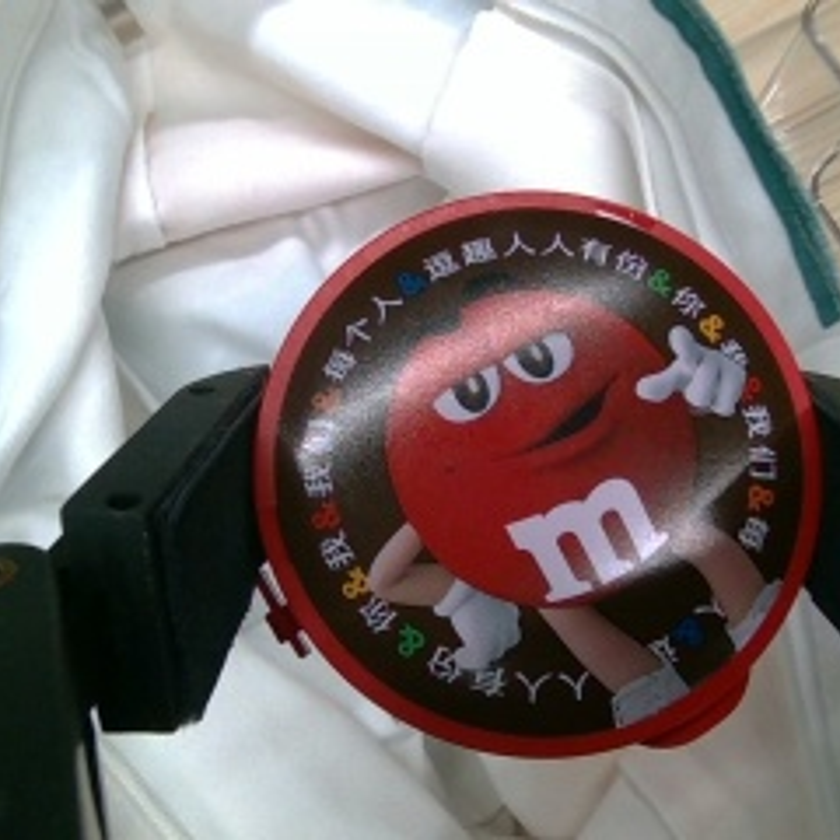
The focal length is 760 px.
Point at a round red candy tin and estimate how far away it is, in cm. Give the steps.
Location: (540, 470)
Edges: (257, 474), (817, 474)
Span in pixels = 817 - 257 = 560 px
True span ≈ 6.4 cm
Distance from the camera = focal length * true span / span in pixels = 760 * 6.4 / 560 = 8.7 cm
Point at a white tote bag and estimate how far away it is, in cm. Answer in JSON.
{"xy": [145, 183], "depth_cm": 23.7}
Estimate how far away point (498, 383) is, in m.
0.087
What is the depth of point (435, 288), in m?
0.089
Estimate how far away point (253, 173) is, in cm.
24.6
